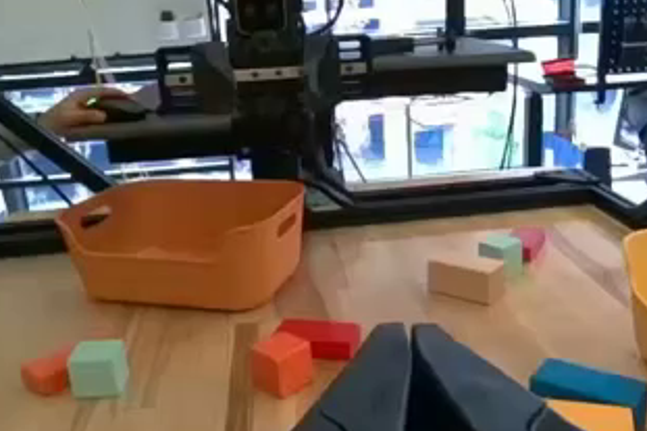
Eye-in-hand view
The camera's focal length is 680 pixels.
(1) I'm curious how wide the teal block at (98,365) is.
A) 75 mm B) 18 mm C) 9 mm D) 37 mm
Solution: D) 37 mm
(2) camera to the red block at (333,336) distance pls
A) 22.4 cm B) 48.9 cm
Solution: B) 48.9 cm
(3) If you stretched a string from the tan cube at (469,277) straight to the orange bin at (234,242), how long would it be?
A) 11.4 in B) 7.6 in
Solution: B) 7.6 in
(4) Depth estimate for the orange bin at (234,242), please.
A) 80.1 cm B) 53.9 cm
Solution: B) 53.9 cm
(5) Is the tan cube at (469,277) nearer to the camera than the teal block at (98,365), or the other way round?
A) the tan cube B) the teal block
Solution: B) the teal block
